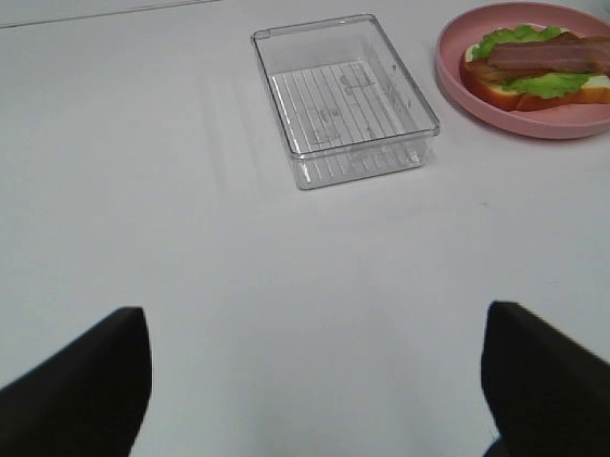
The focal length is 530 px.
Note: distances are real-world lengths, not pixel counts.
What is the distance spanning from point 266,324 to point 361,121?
9.33 inches

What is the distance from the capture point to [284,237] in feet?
1.45

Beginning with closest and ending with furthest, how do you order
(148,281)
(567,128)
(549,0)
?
(148,281) < (567,128) < (549,0)

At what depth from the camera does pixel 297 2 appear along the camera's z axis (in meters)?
0.67

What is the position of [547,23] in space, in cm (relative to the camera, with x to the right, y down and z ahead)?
(27.6, -23.3, 59.8)

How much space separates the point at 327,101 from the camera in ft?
1.80

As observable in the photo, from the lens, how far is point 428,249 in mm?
433

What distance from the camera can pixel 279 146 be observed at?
0.51m

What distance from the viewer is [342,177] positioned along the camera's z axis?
47.6 cm

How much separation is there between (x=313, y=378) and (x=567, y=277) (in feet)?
0.69

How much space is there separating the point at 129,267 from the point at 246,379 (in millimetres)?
134

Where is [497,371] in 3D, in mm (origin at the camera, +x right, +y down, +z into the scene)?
(40, 30, 114)

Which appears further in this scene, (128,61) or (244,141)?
(128,61)

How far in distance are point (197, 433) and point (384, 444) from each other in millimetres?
118

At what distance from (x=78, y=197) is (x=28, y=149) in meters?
0.09

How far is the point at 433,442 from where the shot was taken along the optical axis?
0.34 m

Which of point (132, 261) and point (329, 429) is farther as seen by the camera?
point (132, 261)

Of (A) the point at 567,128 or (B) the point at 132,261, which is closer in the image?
(B) the point at 132,261

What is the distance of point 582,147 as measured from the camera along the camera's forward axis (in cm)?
50.1

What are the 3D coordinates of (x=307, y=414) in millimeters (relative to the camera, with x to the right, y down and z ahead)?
(2, 120, 355)

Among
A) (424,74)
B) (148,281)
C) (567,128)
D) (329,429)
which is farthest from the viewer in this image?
(424,74)

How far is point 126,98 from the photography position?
0.55 meters

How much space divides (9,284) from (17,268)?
15mm
